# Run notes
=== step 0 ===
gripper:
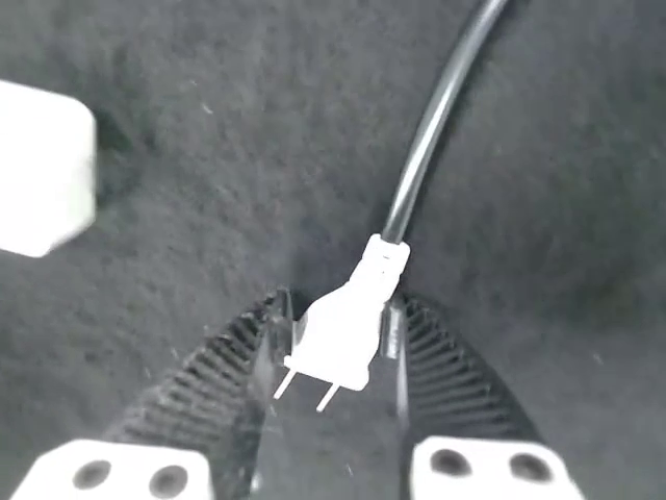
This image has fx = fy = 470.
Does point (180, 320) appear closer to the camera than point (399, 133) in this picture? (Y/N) N.
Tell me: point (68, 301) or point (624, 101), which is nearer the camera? Point (624, 101).
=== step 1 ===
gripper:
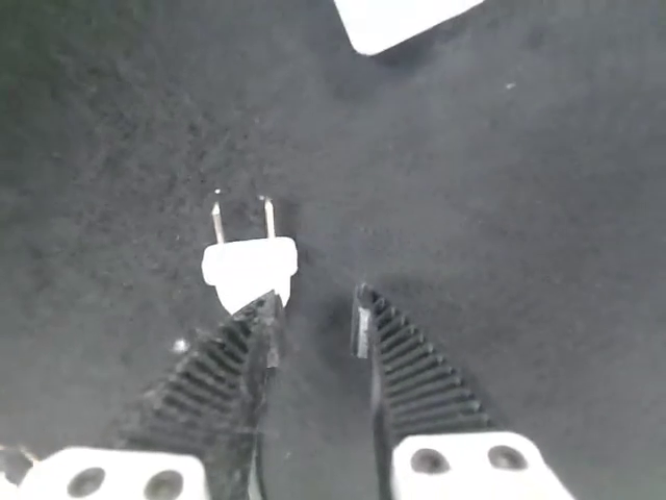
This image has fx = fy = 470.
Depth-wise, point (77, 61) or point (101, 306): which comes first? Point (77, 61).
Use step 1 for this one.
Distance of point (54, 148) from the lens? 118 mm.
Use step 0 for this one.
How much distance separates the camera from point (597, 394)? 128 mm.
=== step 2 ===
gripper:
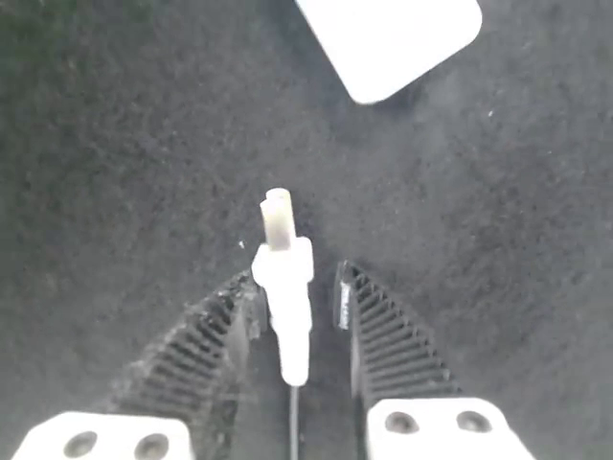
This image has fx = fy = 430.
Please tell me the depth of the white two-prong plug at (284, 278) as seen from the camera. 111 mm.
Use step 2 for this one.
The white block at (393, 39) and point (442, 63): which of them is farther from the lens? Point (442, 63).
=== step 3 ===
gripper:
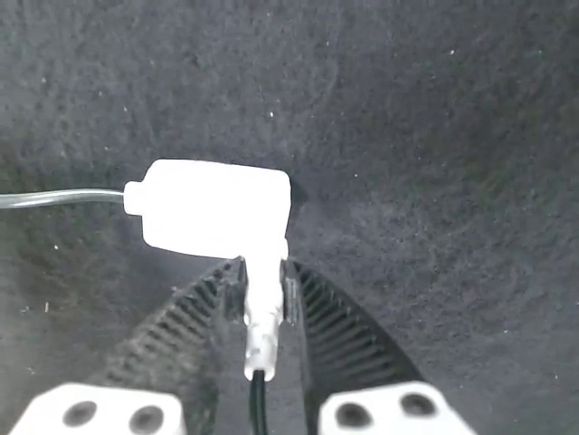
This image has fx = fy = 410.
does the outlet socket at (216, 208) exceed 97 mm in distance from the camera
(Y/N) Y.
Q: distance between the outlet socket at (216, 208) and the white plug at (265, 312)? 38 mm.
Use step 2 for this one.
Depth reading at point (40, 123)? 110 mm.
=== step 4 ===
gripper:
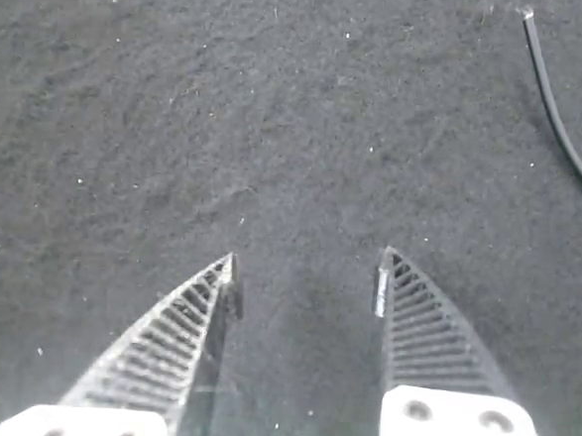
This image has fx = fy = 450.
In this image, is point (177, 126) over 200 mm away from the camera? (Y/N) N.
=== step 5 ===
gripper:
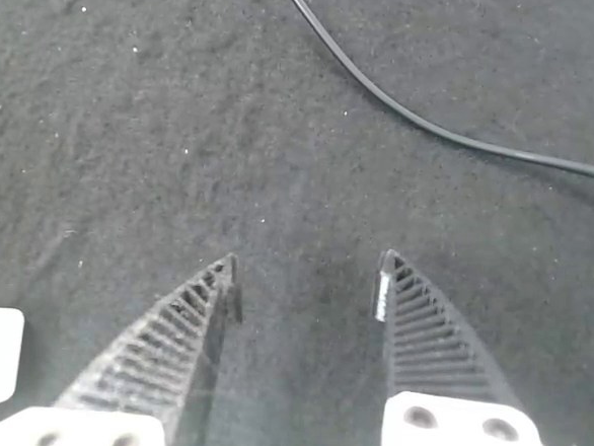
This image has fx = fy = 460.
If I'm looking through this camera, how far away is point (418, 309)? 106 mm.
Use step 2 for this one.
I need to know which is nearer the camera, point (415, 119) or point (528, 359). Point (415, 119).
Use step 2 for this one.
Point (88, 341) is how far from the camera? 126 mm.
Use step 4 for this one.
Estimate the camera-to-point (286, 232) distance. 156 mm.
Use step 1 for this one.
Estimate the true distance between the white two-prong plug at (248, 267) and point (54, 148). 57 mm.
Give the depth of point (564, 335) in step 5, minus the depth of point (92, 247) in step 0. 29 mm.
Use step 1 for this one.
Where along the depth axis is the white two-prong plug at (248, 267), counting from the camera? 133 mm.
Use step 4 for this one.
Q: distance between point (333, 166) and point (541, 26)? 100 mm.
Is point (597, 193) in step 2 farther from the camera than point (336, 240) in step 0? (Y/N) Y.
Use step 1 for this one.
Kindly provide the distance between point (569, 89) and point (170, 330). 128 mm.
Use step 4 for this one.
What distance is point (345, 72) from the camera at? 169 mm.
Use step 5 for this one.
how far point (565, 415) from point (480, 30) 130 mm.
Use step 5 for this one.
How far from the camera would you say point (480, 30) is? 167 mm.
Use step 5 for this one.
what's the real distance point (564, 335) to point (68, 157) 176 mm.
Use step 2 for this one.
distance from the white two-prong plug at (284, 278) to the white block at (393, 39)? 61 mm.
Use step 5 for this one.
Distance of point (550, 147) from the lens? 158 mm.
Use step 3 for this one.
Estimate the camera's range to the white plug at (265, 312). 121 mm.
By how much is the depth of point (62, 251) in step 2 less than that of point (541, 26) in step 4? 57 mm.
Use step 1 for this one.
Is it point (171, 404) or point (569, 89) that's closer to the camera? Point (171, 404).
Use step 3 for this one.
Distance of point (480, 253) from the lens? 163 mm.
